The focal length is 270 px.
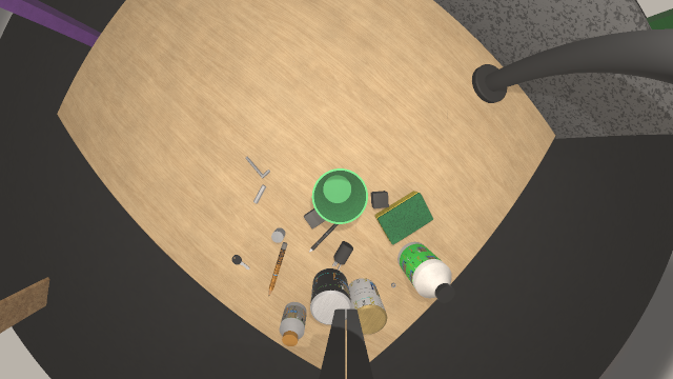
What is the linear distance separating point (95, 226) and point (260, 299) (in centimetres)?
168.7

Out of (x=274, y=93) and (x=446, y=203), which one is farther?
(x=446, y=203)

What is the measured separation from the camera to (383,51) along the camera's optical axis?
508mm

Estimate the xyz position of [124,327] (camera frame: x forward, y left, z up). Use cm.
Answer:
(142.0, 160.6, -104.8)

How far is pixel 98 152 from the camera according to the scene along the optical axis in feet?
1.649

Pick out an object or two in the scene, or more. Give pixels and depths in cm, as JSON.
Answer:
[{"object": "plug", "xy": [342, 254], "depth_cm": 51.2}, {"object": "pen", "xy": [323, 237], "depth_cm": 53.6}, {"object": "block", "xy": [313, 218], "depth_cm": 51.8}, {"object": "bottle", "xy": [426, 272], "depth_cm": 42.1}, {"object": "can", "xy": [329, 295], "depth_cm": 44.3}, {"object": "cup", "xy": [340, 196], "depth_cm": 53.3}]

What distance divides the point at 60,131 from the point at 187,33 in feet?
6.240

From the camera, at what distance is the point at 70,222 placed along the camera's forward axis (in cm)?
132.2

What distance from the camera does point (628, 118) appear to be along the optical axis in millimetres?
289

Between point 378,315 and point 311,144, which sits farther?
point 311,144

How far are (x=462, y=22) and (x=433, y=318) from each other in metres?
1.564

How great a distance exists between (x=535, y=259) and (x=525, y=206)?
0.413m

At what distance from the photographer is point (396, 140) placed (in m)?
0.529

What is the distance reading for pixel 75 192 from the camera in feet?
4.273

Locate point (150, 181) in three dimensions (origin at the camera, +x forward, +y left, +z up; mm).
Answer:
(518, 423, 18)

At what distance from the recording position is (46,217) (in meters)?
1.306

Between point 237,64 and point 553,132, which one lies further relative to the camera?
point 553,132

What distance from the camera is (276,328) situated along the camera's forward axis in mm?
564
